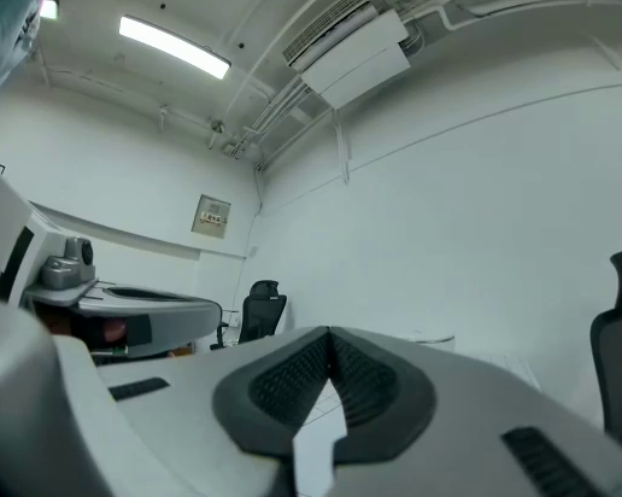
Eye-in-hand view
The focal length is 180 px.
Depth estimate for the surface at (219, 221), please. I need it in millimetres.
Its depth is about 2136 mm.

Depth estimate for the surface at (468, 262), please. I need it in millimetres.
Its depth is about 537 mm.

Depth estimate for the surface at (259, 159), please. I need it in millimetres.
Its depth is about 2353 mm.

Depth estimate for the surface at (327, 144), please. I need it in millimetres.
Its depth is about 1377 mm.

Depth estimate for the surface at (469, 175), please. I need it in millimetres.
Its depth is about 550 mm.

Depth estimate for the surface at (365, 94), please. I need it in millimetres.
Its depth is about 1111 mm.

